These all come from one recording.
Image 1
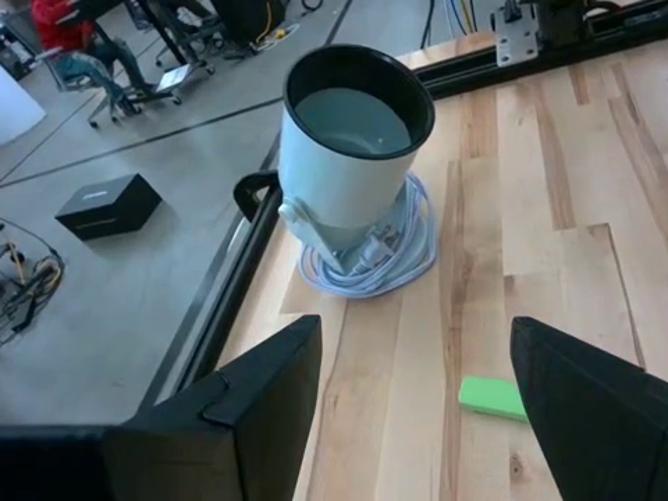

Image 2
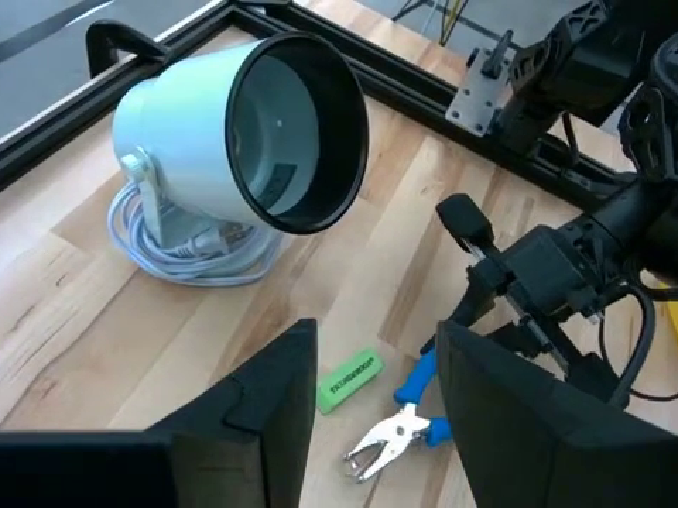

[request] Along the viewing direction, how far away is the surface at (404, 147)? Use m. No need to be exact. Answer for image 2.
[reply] 0.5 meters.
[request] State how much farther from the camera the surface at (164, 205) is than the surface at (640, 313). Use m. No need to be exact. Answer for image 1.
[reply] 2.6 meters.
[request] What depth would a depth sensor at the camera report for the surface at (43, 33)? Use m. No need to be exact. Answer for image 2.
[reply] 1.7 meters.
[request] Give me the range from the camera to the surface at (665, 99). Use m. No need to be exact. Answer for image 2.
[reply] 0.3 meters.
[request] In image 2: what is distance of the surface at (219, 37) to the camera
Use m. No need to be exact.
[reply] 0.5 meters.
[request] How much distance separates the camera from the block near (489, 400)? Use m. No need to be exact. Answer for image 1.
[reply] 0.3 meters.
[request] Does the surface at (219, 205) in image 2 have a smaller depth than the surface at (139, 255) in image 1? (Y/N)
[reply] Y.
